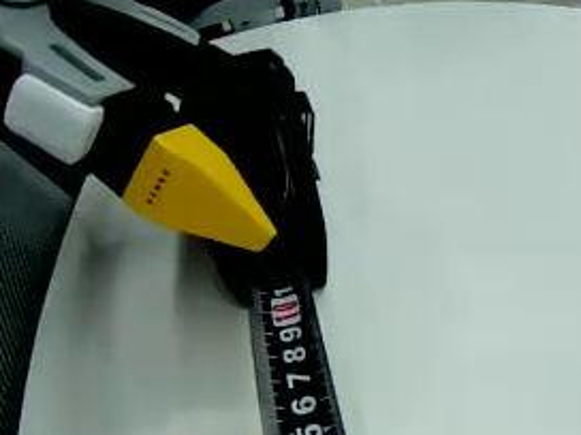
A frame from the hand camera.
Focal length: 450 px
1. Distance between the spot at (43, 73) and the spot at (387, 301) please
Measure in meters.
0.150
2. In this photo, does the spot at (43, 73) lie less than 0.07 meters from the point the shot was taken from? Return a boolean.
false
3. What distance is there between the spot at (99, 406) and the spot at (45, 75)? Measure in meters.
0.129
4. does the spot at (387, 301) sit closer to the lens than the spot at (45, 75) does
Return a boolean.
false
